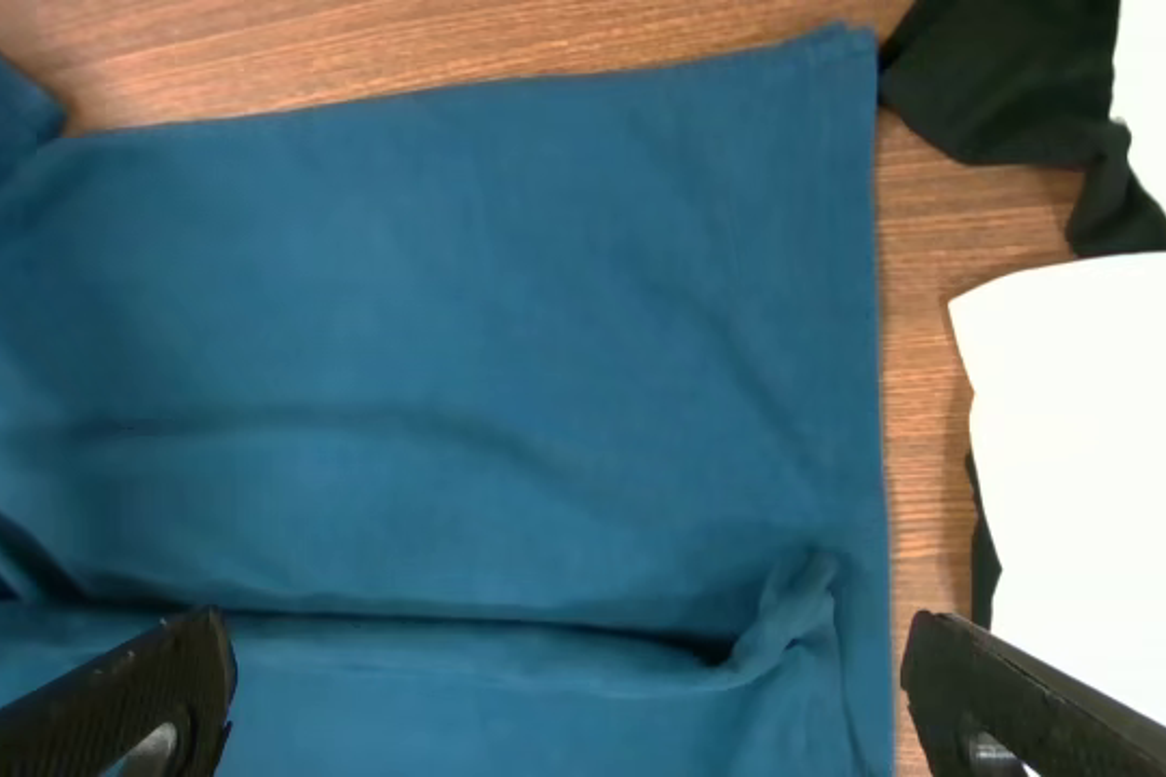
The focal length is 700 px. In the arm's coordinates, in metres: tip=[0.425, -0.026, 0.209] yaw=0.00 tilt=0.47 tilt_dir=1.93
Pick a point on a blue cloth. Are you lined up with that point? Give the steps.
Blue cloth: pixel (389, 374)
Where the gripper would land: (671, 473)
Offset right in the picture ≈ -0.136 m
Offset up in the picture ≈ 0.043 m
Picture right, in the arm's axes = (cos(yaw), sin(yaw)) = (cos(0.00), sin(0.00)) = (1.000, 0.000)
Picture up, in the arm's axes = (-sin(yaw), cos(yaw)) = (0.000, 1.000)
Move = offset right × picture right + offset up × picture up = -0.136 × (1.000, 0.000) + 0.043 × (0.000, 1.000) = (-0.136, 0.043) m
New position = tip + move = (0.425, -0.026) + (-0.136, 0.043) = (0.289, 0.017) m
Distance to move = √((-0.136)² + 0.043²) = 0.143 m
Lined up (within 0.02 m)? 0.143 ≥ 0.02, so no
